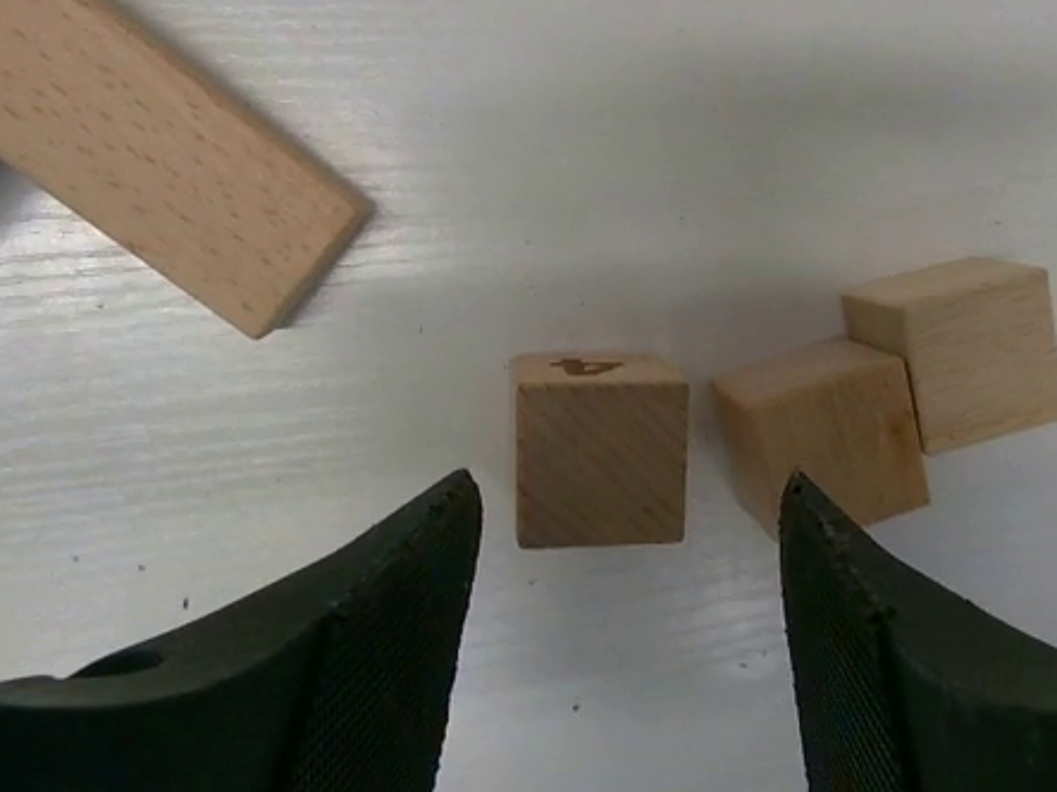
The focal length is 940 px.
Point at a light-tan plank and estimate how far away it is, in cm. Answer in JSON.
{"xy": [17, 51], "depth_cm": 14.6}
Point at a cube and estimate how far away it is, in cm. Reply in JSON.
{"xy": [600, 421], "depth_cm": 16.0}
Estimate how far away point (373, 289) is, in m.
0.177
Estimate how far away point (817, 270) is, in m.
0.193
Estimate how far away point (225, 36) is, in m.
0.165
